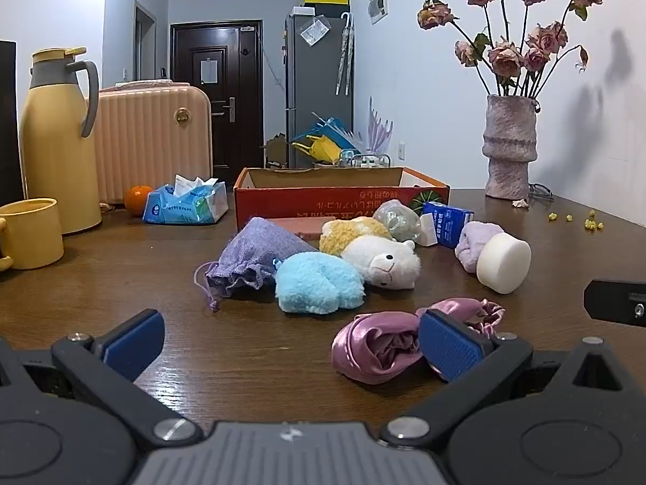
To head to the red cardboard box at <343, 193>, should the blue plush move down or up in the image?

up

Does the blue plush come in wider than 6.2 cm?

Yes.

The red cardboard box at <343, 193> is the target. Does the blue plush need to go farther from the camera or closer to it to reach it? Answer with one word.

farther

